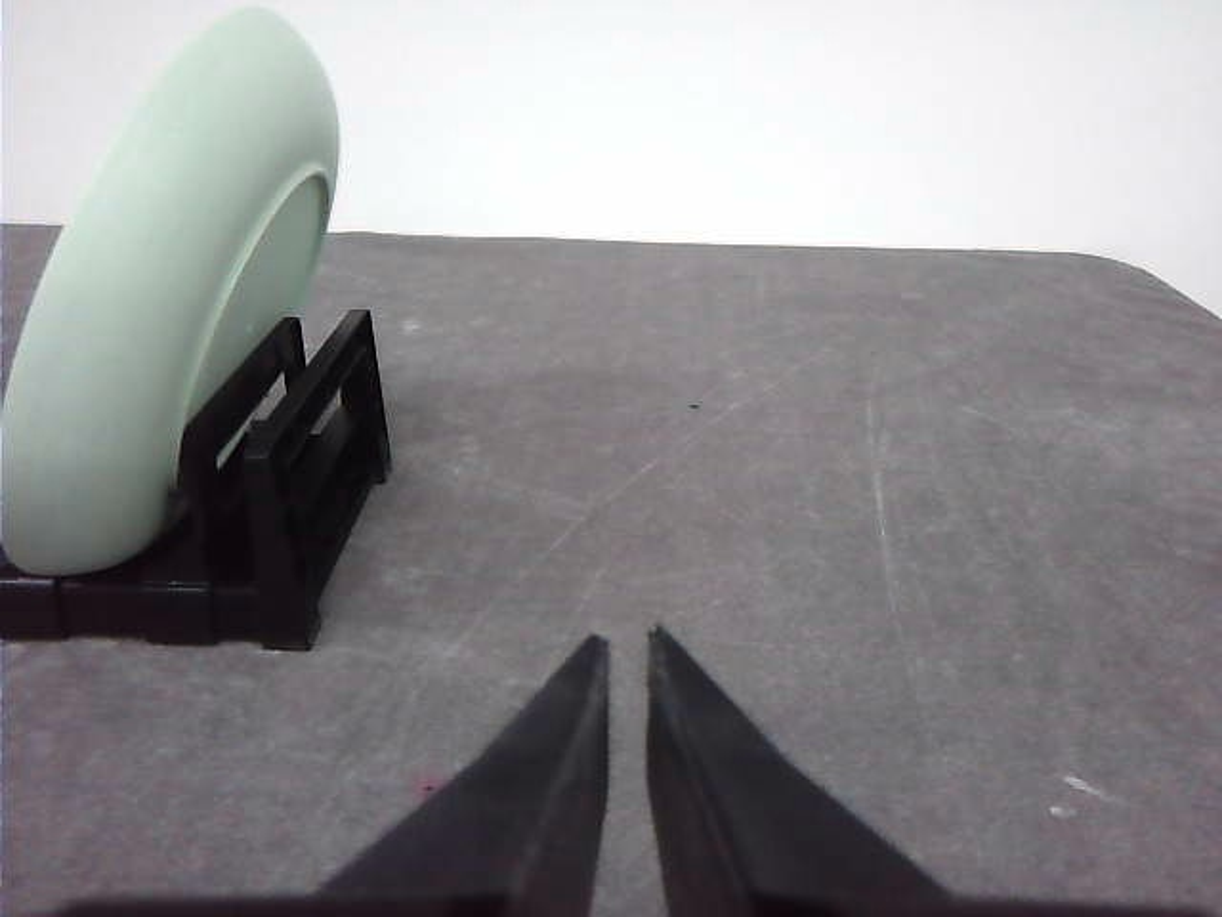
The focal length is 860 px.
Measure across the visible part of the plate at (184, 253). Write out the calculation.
Physical size ≈ 17.3 cm
Edge pixels: (11, 560), (308, 49)
Apparent size = √((308 - 11)² + (560 - 49)²) = 591 px
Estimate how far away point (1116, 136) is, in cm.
67.4
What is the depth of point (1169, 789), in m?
0.258
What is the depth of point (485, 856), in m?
0.072
